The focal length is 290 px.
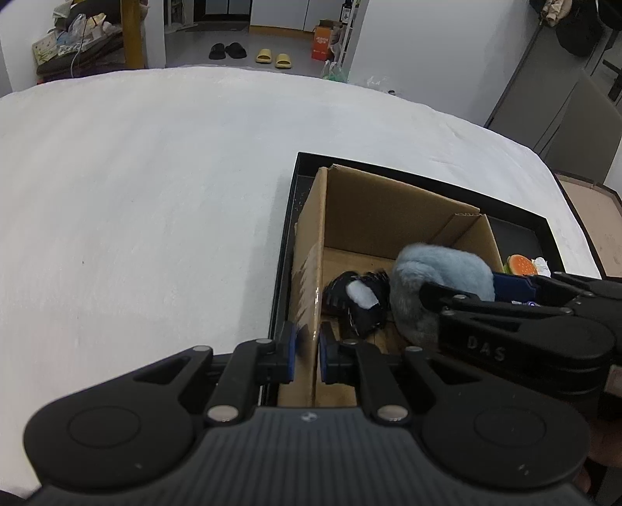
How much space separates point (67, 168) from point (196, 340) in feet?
1.148

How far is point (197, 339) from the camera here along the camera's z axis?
23.0cm

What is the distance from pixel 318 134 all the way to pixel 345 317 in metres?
0.310

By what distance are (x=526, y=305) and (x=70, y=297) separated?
1.200 feet

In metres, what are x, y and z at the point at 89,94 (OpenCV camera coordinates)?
(-0.492, -0.370, 0.431)

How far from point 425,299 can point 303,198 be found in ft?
0.636

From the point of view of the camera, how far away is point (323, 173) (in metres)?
0.198

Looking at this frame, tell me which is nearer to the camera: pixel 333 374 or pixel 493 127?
pixel 333 374

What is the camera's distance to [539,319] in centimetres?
10.0

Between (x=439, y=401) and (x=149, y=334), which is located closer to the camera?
(x=439, y=401)

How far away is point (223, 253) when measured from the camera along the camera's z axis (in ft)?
0.921

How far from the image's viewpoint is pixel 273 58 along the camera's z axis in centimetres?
166.3

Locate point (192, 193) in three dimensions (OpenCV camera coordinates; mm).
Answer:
(-136, -78, 319)

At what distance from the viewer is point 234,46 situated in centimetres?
158.6

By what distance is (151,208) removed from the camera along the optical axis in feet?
0.976

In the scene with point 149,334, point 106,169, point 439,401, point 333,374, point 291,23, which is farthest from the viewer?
point 291,23

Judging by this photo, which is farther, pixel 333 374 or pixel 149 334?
pixel 149 334

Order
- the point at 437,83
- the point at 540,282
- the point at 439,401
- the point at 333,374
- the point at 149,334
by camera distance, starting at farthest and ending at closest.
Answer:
the point at 437,83 > the point at 149,334 > the point at 540,282 > the point at 333,374 > the point at 439,401

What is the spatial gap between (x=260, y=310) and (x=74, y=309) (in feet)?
0.638

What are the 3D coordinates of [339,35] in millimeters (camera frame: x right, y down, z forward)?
(215, -1510, 1528)

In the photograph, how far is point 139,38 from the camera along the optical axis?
0.716 m

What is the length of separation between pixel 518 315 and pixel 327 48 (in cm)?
219.3

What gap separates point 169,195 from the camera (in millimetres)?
312
